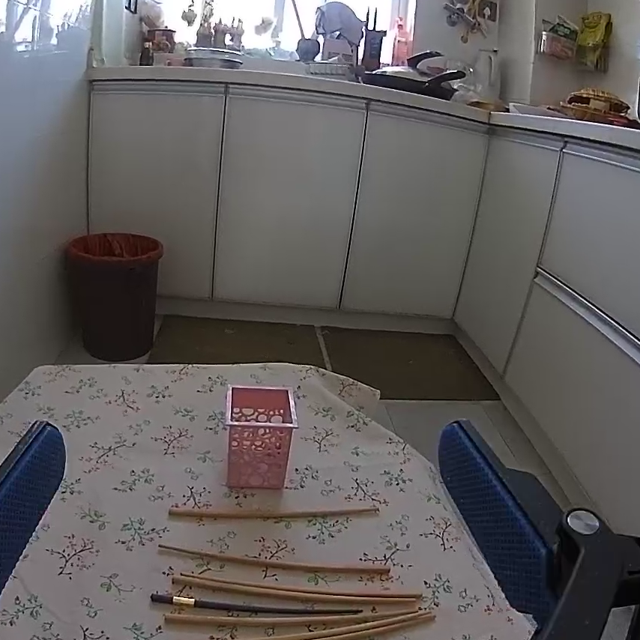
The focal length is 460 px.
Input: Which half of the picture (right or left) would you mask so that the part of the floral cloth near (73, 625) disappears?
Output: left
Input: Suppose someone pokes the floral cloth near (73, 625) so it slides right in the picture; does it go toward the centre or away from the centre of the frame?
Output: toward the centre
